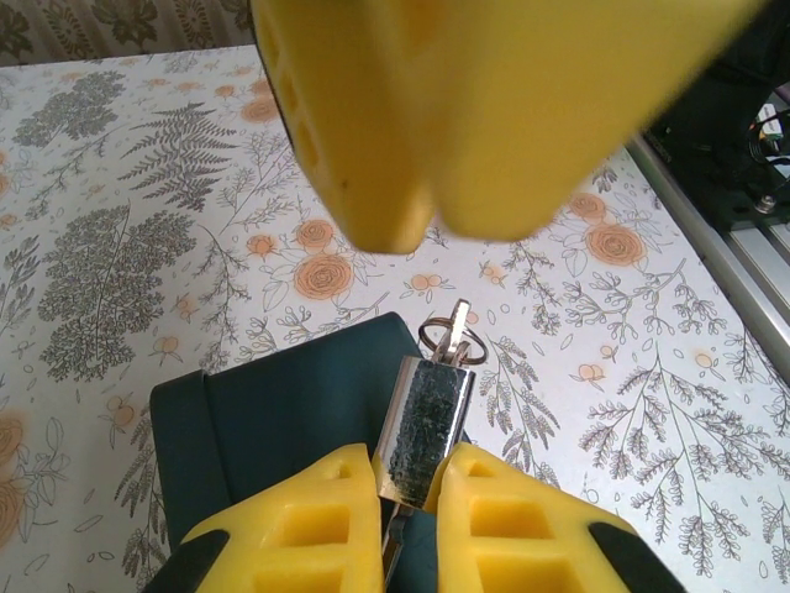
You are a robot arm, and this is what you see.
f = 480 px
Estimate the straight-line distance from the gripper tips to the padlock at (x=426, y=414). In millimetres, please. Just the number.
13
